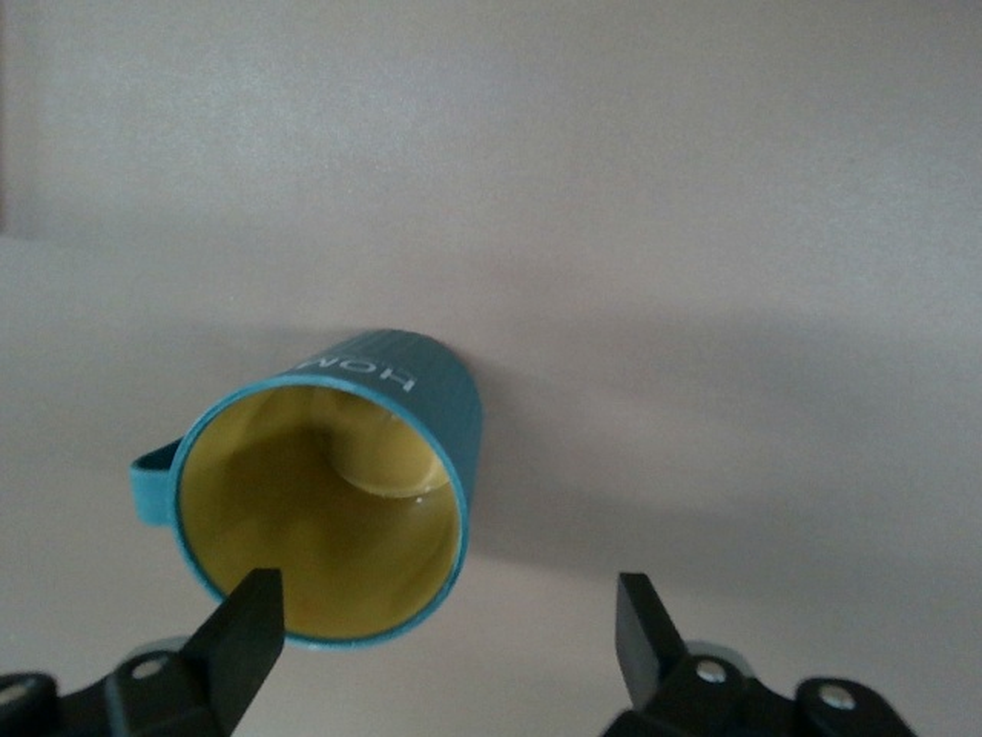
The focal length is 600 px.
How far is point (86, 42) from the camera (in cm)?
22.5
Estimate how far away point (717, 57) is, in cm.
21.1
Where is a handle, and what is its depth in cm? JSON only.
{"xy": [151, 469], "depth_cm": 17.8}
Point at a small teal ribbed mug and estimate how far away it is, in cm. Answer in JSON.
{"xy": [329, 472], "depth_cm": 24.9}
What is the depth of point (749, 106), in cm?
21.4
